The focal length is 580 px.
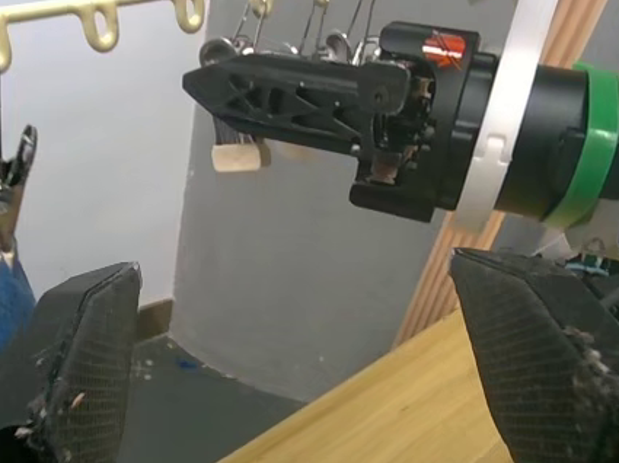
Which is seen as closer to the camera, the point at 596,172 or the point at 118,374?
the point at 118,374

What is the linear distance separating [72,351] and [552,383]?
0.199 ft

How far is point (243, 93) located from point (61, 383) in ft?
0.42

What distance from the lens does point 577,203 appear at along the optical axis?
0.17 m

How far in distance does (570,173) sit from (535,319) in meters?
0.11

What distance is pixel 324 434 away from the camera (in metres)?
0.40

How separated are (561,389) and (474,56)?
0.12m

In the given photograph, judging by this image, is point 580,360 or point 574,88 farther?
point 574,88

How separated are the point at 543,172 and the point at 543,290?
0.343ft

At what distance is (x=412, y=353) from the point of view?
1.645ft

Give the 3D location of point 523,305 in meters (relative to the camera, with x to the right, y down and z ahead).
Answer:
(0.030, 0.010, 0.082)

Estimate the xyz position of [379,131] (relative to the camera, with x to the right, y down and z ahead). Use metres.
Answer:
(0.020, -0.029, 0.169)

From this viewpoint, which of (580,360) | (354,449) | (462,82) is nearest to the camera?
(580,360)

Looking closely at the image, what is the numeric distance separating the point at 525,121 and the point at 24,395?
0.503ft

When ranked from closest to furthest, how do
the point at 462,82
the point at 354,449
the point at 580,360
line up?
1. the point at 580,360
2. the point at 462,82
3. the point at 354,449

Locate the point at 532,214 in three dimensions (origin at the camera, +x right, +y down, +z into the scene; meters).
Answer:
(0.070, -0.005, 0.186)

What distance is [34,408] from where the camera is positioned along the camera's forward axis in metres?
0.06

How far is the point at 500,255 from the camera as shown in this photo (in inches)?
3.83

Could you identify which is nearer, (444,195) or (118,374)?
(118,374)

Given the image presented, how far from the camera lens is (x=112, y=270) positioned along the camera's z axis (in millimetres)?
97

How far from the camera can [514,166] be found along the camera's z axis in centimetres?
17.5

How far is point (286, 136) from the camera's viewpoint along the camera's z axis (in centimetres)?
18.1

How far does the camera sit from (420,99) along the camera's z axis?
0.555 ft
